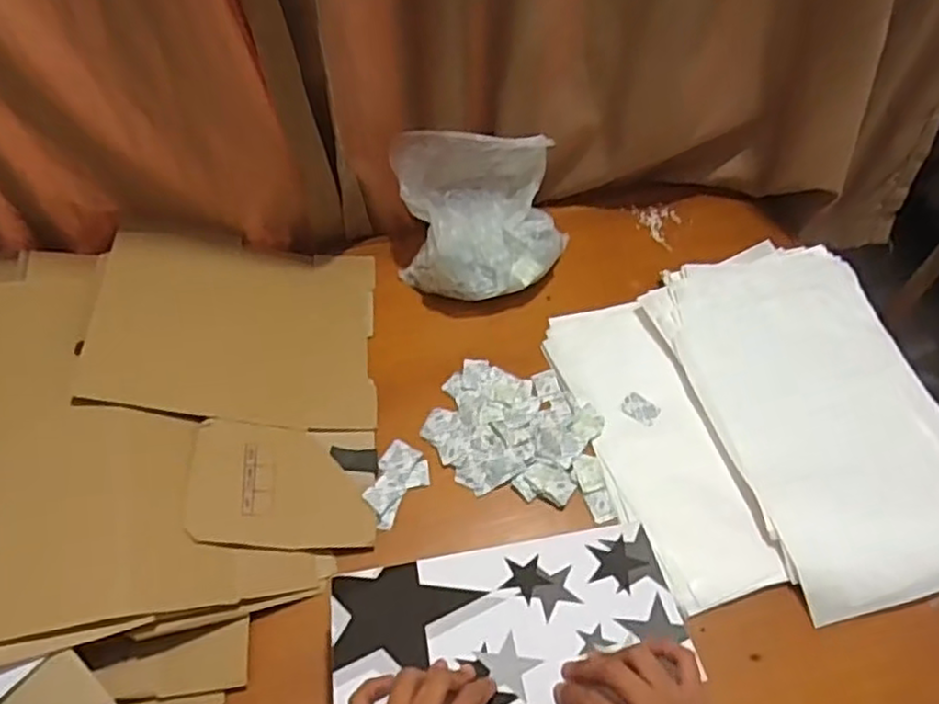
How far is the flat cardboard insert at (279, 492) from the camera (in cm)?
71.9
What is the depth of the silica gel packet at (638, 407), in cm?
79.2
